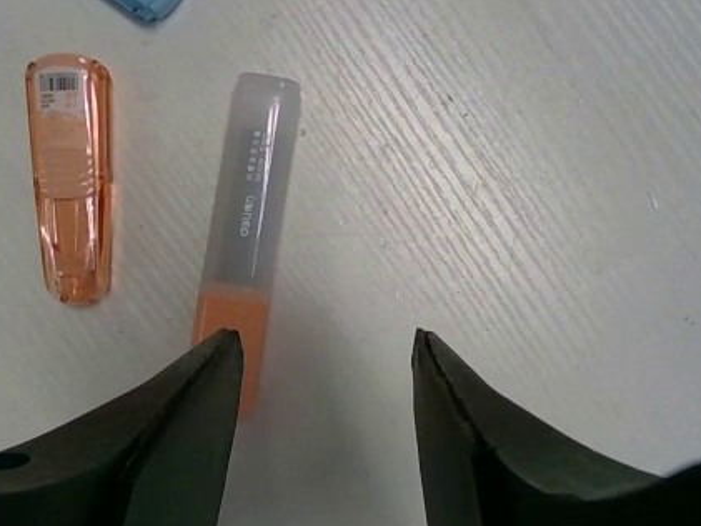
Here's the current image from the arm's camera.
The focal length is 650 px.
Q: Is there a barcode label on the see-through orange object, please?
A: Yes, there is.
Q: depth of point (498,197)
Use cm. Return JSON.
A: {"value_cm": 23.6}
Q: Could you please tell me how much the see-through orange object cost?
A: I can't tell from the photo.
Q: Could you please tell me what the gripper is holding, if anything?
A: The gripper doesn't appear to be holding anything.
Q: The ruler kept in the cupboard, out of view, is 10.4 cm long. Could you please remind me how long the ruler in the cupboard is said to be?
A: 10.4 cm
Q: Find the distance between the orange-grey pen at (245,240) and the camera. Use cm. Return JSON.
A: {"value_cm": 22.0}
